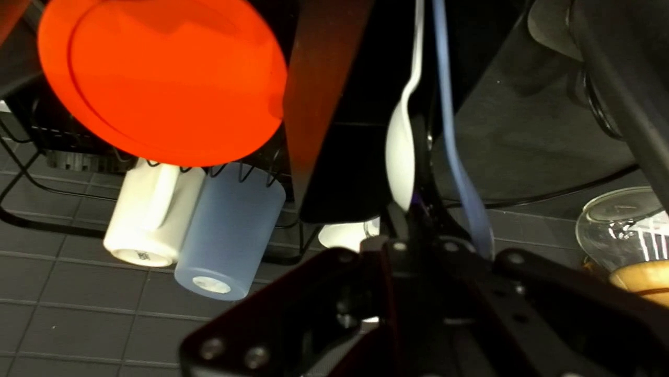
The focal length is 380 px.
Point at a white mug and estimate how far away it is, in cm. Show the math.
Pixel: (157, 202)
Endpoints: (117, 199), (189, 223)
Apparent span = √((189 − 117)² + (223 − 199)²) = 76 px
Actual span ≈ 6.9 cm
Depth = focal length × actual span ÷ apparent span = 380 × 6.9 ÷ 76 = 34.5 cm
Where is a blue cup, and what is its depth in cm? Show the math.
Pixel: (238, 210)
Endpoints: (203, 295), (253, 168)
Apparent span = √((253 − 203)² + (295 − 168)²) = 136 px
Actual span ≈ 13.3 cm
Depth = focal length × actual span ÷ apparent span = 380 × 13.3 ÷ 136 = 37.2 cm
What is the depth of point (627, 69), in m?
0.22
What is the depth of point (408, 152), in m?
0.16
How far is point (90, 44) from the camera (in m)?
0.24
